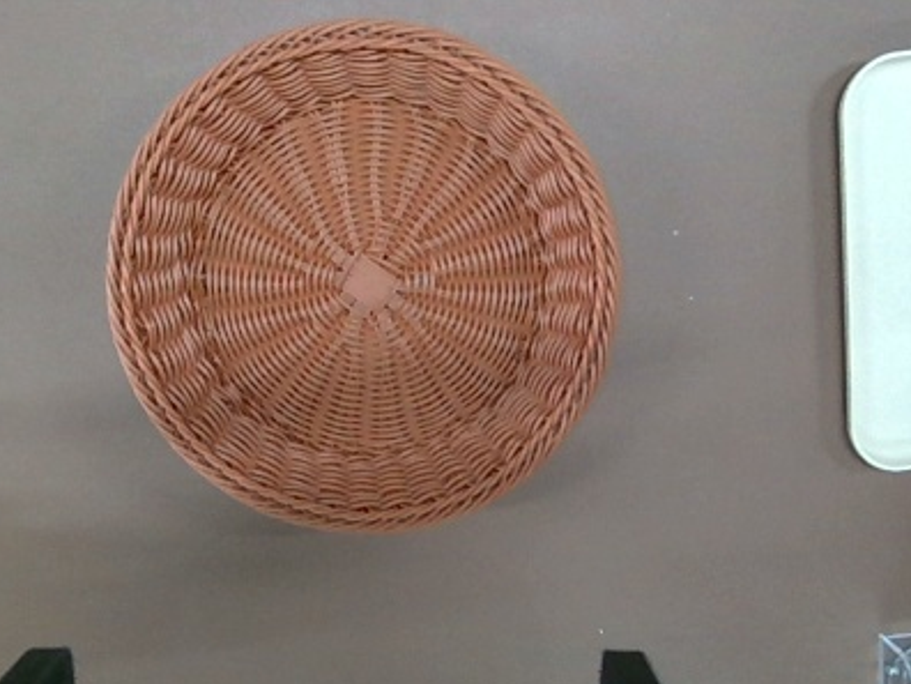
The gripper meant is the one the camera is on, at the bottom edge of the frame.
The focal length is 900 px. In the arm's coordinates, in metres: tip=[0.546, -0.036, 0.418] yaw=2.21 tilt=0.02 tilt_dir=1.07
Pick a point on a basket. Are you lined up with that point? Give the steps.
Basket: pixel (366, 261)
Where the gripper would land: (383, 345)
Error right in the picture ≈ -0.009 m
Error up in the picture ≈ 0.053 m
Picture right, in the arm's axes = (cos(yaw), sin(yaw)) = (cos(2.21), sin(2.21)) = (-0.597, 0.803)
Picture up, in the arm's axes = (-sin(yaw), cos(yaw)) = (-0.803, -0.597)
Move = error right × picture right + error up × picture up = -0.009 × (-0.597, 0.803) + 0.053 × (-0.803, -0.597) = (-0.037, -0.039) m
Goal = tip + move = (0.546, -0.036) + (-0.037, -0.039) = (0.509, -0.075) m
Distance to move = √((-0.037)² + (-0.039)²) = 0.054 m
Lined up (within 0.02 m)? 0.054 ≥ 0.02, so no
